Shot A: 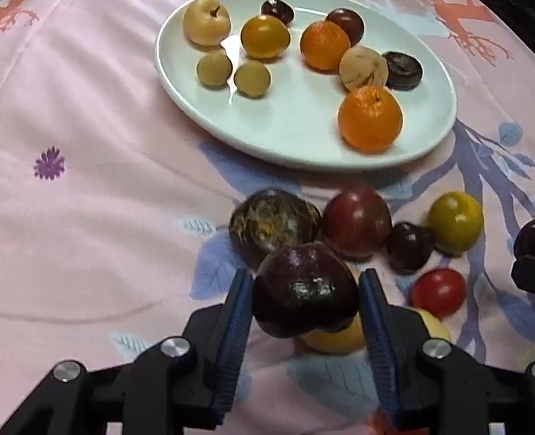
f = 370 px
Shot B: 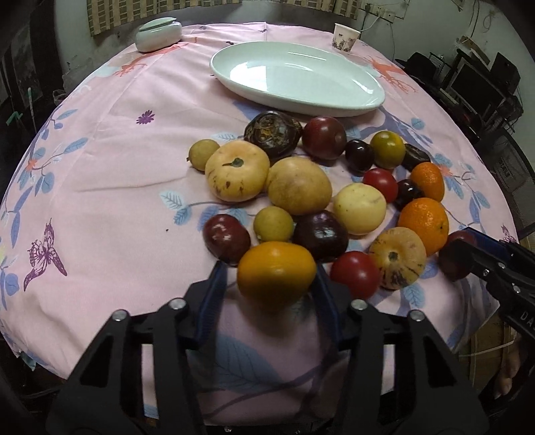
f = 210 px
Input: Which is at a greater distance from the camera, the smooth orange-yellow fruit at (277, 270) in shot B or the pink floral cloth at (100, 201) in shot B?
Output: the pink floral cloth
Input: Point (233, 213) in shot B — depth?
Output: ~14.3 cm
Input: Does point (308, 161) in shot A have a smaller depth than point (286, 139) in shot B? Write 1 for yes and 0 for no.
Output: 0
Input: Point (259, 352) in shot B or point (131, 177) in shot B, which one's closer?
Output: point (259, 352) in shot B
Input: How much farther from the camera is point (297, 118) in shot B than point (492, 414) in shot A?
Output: 14.3 cm
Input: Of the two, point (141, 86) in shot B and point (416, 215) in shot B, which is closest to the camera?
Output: point (416, 215) in shot B
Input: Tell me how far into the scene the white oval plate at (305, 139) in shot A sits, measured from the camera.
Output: ~25.5 cm
